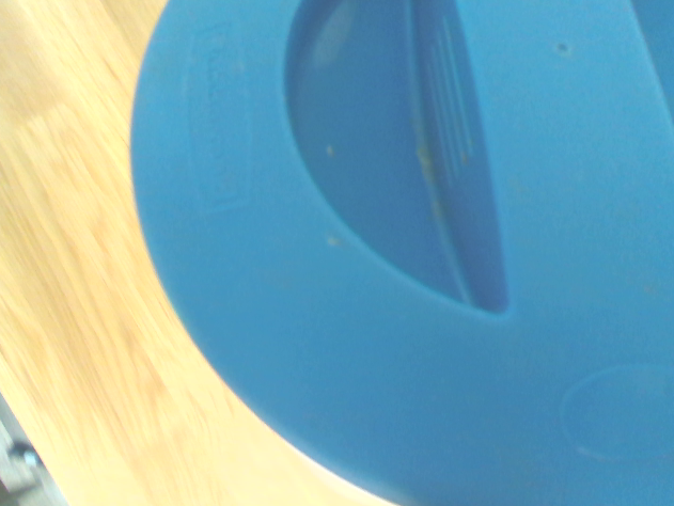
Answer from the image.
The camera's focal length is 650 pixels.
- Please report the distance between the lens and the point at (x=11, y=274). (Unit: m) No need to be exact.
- I'd estimate 0.43 meters.
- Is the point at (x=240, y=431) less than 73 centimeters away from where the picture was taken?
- Yes.
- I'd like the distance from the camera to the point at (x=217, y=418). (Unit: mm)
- It's 426 millimeters away.
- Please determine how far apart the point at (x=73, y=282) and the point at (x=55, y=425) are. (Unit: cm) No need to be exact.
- 10 centimeters or so.
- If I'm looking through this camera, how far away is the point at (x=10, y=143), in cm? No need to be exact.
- Looks like 42 centimeters.
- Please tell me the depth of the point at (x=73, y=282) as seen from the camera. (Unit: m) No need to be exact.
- Looks like 0.43 meters.
